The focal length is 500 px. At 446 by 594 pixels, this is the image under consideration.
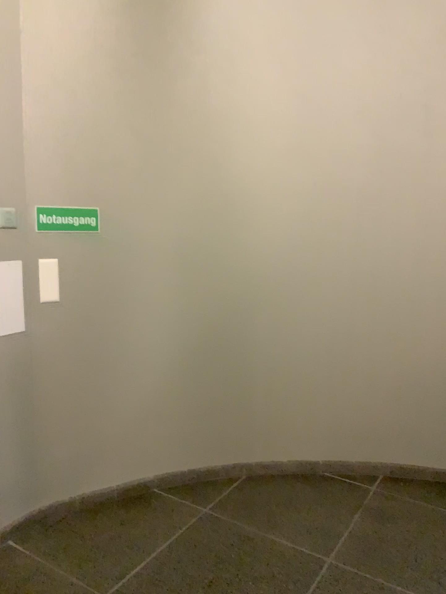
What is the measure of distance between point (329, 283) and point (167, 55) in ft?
4.91

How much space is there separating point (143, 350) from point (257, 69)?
5.30 feet

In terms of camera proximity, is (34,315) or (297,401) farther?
(297,401)

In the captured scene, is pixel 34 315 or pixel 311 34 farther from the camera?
pixel 311 34

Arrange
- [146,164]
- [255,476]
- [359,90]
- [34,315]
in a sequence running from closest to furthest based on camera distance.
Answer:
[34,315] → [146,164] → [359,90] → [255,476]

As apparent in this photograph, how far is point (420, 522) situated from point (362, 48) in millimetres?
2496

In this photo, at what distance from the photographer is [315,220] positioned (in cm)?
280

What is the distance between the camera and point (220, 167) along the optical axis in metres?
2.66

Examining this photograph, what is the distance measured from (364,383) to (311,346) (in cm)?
40

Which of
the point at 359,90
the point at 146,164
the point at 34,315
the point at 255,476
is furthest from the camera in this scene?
the point at 255,476

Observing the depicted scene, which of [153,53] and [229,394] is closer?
[153,53]

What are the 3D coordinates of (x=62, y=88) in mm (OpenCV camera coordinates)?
(-732, -955, 2246)

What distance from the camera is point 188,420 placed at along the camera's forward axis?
2833mm

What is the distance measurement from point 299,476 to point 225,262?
1330mm

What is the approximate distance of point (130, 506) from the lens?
2.59 m

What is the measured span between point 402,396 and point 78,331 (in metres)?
1.89

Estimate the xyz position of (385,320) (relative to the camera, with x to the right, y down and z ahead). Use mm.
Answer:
(947, 136, 2885)

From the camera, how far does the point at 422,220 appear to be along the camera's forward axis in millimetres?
2776

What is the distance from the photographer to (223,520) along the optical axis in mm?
2488

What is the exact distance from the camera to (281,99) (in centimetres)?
266

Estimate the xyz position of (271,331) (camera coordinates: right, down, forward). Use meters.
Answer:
(0.28, 0.20, 2.87)

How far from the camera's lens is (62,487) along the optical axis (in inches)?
100

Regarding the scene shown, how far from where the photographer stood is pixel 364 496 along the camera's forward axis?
273 cm
